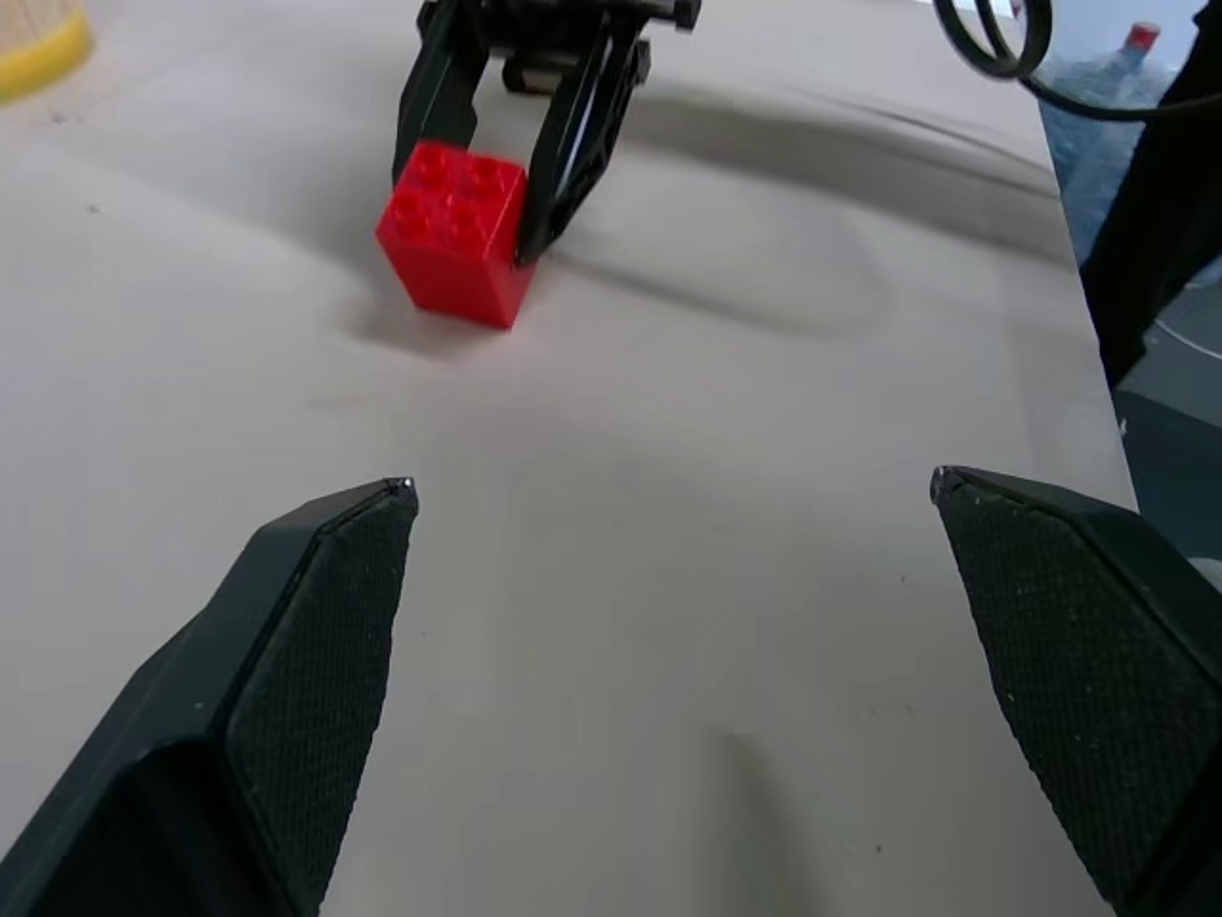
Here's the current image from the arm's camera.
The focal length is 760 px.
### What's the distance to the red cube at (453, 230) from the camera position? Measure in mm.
197 millimeters.

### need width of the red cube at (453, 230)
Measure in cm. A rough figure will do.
4 centimeters.

